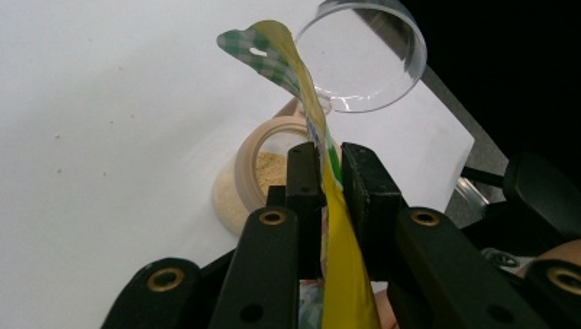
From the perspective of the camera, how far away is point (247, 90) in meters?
0.320

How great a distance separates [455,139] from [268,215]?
0.434 meters

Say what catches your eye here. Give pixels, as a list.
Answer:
- yellow pouch [336, 231]
- clear cup [365, 52]
- small beige dish [270, 177]

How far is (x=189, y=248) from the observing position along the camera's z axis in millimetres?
256

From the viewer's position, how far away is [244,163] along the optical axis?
0.198m

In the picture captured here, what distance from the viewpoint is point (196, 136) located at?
0.284m

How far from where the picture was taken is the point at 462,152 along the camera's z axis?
0.435 metres

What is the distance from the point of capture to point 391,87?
20.5 centimetres

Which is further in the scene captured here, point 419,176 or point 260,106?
point 419,176

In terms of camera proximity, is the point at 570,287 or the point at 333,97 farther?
the point at 333,97

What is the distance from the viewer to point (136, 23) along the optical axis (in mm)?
291

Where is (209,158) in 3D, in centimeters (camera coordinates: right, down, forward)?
(-7.2, -0.5, 28.4)

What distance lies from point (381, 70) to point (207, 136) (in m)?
0.164

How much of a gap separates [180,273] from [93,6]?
0.311m

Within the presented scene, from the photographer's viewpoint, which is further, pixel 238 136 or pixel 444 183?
pixel 444 183

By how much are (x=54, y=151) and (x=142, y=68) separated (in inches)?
3.89

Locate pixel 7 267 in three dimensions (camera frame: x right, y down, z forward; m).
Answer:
(-0.184, 0.067, 0.207)

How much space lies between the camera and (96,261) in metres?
0.228
